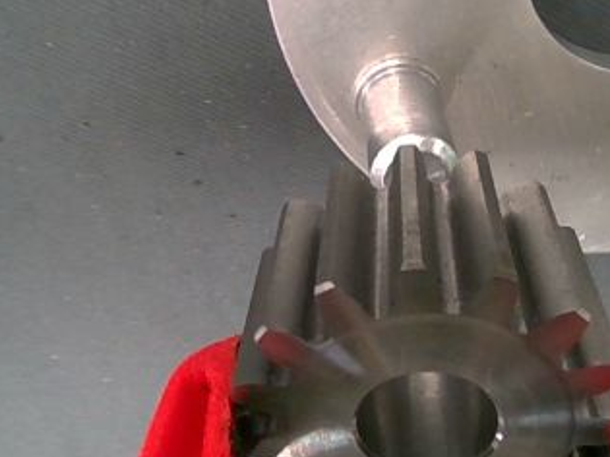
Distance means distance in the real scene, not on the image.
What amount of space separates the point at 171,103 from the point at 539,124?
72 millimetres

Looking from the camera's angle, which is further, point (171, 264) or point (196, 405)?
point (171, 264)

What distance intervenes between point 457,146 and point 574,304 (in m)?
0.078

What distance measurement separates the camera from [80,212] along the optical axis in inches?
6.54

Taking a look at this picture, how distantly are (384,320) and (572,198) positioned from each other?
97 mm

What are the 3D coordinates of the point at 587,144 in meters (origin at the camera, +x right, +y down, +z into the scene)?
(0.057, -0.017, 0.148)

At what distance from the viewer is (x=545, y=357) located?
2.93 inches

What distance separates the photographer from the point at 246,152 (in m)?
0.157

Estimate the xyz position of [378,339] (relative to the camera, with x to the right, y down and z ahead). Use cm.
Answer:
(0.7, 1.1, 7.5)

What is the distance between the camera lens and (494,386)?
0.076m

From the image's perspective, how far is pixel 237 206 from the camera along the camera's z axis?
166mm

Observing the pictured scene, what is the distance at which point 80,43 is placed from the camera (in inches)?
5.57

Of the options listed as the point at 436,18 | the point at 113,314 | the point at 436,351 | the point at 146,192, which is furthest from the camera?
the point at 113,314

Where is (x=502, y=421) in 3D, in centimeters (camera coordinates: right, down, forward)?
(2.1, 2.0, 7.9)

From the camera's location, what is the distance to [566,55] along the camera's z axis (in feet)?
0.449

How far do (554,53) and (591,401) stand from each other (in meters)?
0.079

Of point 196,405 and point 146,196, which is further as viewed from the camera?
point 146,196

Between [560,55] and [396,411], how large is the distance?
82 mm

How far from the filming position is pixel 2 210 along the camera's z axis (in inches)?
6.52

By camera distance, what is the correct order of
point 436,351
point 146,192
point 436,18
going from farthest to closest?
point 146,192, point 436,18, point 436,351

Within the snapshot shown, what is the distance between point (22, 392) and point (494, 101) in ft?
0.469

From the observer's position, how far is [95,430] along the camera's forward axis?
0.703ft

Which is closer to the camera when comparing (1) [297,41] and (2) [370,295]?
(2) [370,295]
